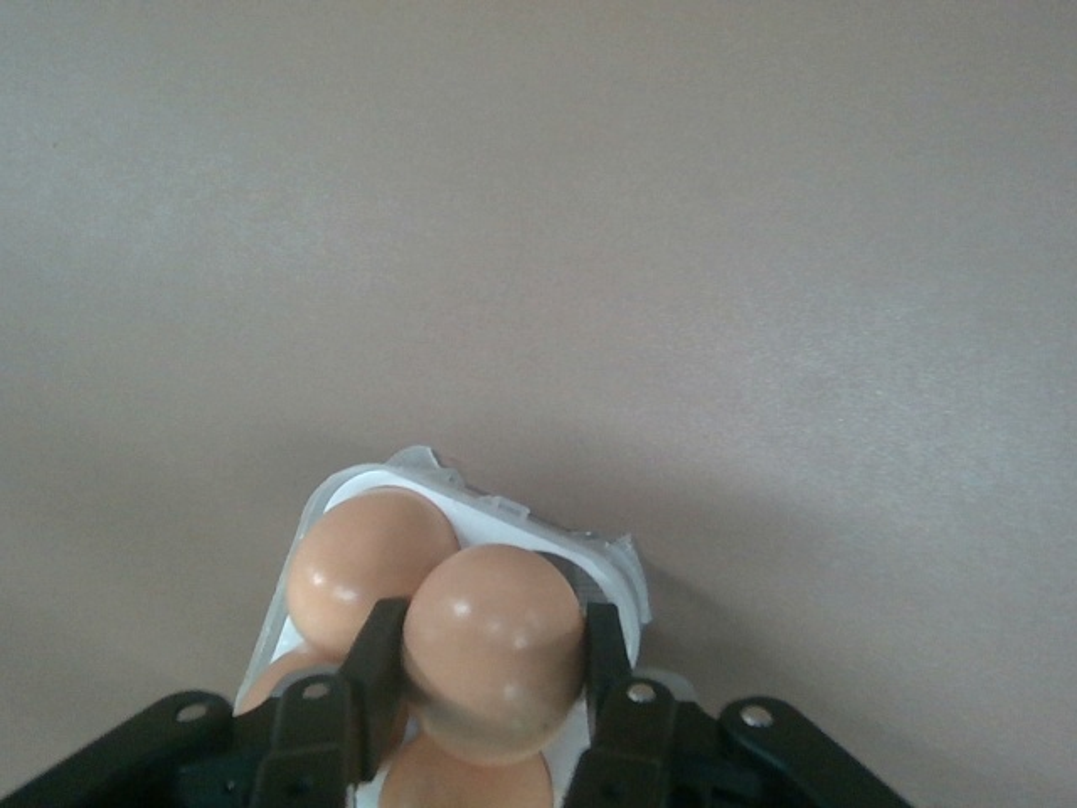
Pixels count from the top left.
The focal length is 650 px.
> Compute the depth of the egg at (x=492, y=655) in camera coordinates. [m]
0.130
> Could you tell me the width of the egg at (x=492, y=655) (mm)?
38
